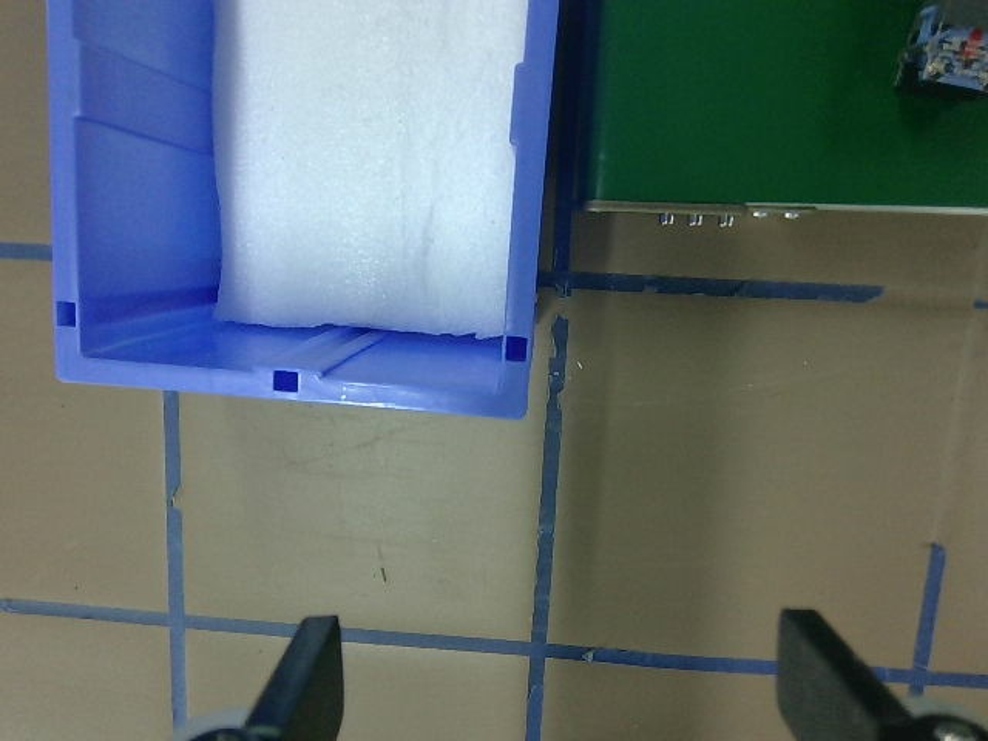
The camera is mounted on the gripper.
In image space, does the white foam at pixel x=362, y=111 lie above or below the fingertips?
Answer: above
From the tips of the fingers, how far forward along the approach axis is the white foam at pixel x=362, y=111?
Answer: approx. 9.8 in
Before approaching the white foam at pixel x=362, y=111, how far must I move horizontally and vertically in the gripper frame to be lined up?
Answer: 3.4 in to the left, 6.9 in up
